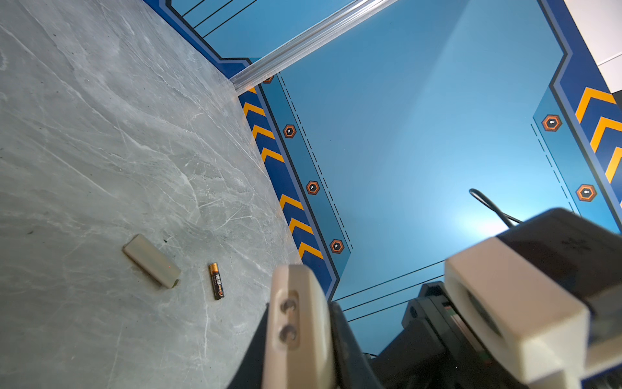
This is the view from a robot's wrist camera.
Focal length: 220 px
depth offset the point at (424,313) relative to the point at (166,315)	-77 mm.
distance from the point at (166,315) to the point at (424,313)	227 mm.
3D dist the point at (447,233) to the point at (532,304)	700 mm.
